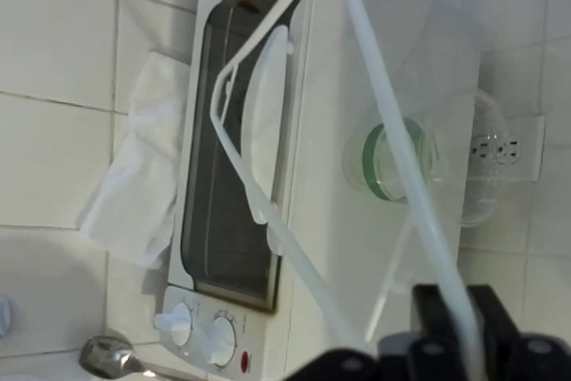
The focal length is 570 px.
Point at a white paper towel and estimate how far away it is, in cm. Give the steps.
Position in the image: (127, 216)
Endpoints: (114, 254), (188, 77)
Apparent span = sqrt((188 - 114)^2 + (254 - 77)^2) = 192 px
True span ≈ 18.6 cm
Depth = focal length * true span / apparent span = 570 * 18.6 / 192 = 55.2 cm
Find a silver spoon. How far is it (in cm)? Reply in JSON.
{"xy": [110, 359], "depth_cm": 52.8}
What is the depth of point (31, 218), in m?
0.497
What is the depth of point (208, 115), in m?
0.533
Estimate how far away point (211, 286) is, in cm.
50.4
